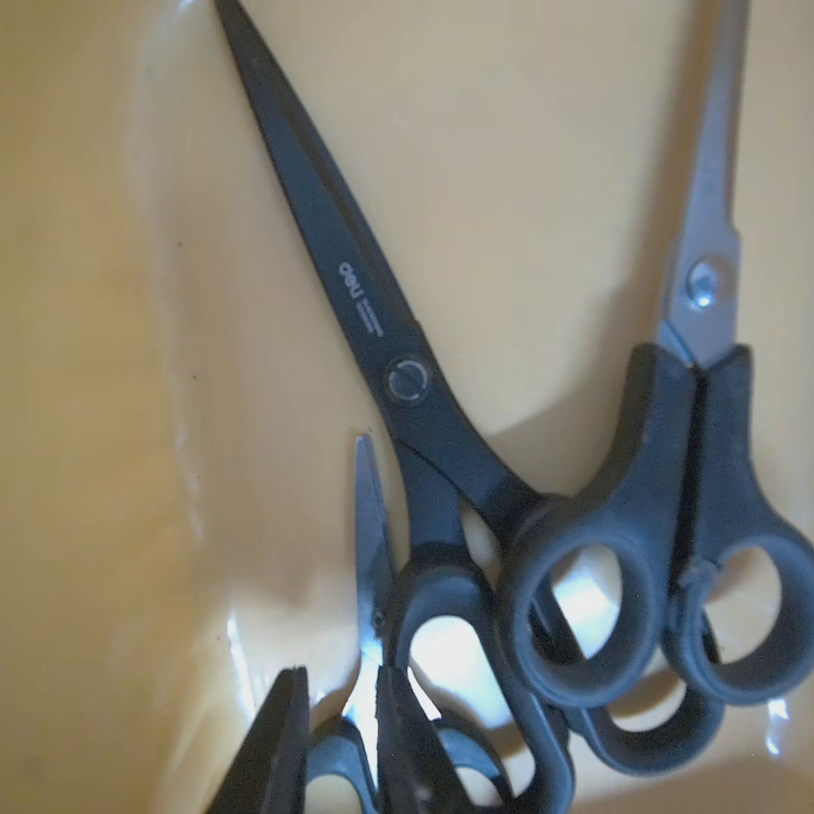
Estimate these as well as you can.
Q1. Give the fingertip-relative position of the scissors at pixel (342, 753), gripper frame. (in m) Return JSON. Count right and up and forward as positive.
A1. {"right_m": -0.002, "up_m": -0.027, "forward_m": 0.000}

